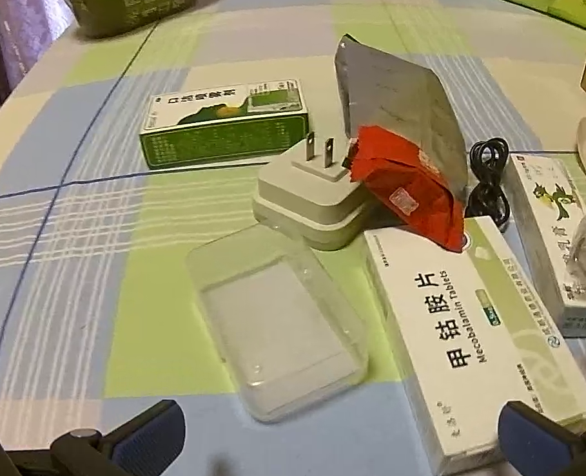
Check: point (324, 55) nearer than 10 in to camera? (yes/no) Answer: No
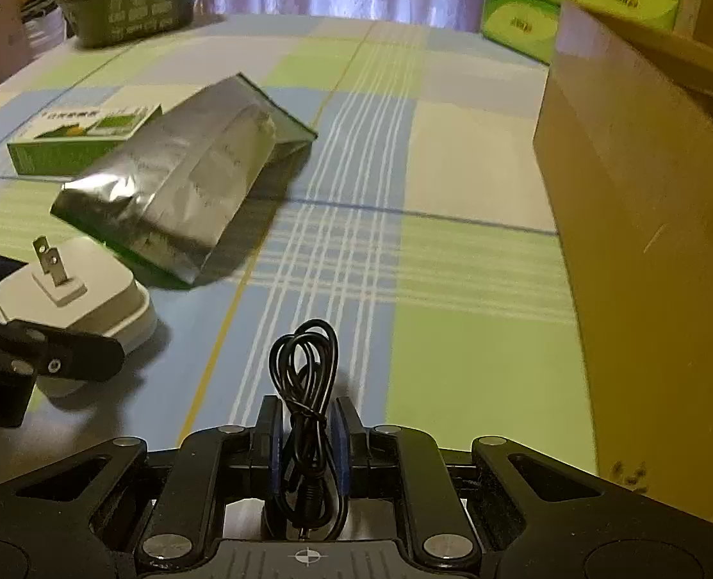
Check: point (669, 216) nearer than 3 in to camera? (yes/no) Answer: No
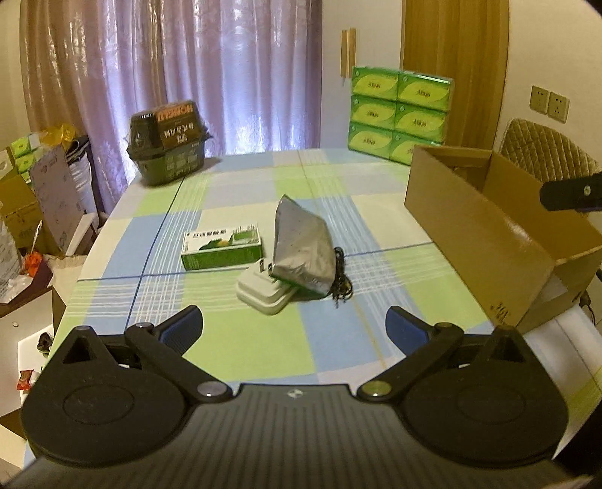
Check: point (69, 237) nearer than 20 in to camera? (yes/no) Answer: No
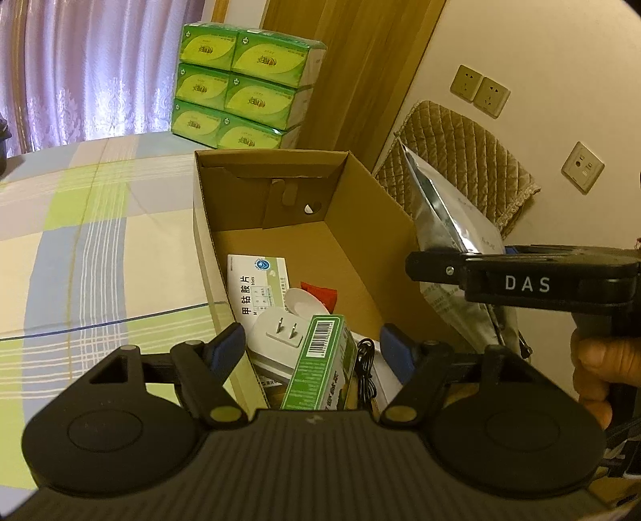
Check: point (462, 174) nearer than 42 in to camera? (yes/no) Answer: Yes
